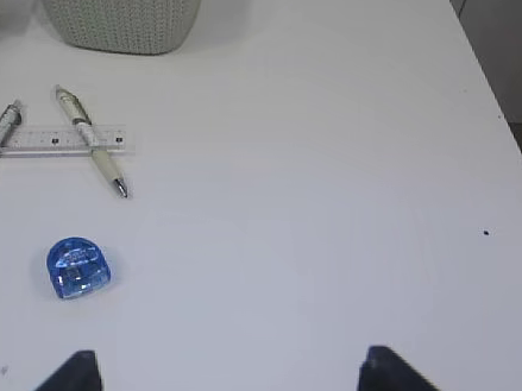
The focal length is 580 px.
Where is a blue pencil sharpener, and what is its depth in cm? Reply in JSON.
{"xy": [79, 270], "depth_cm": 38.0}
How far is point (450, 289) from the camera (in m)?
0.404
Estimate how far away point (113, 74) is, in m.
0.538
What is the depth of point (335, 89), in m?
0.539
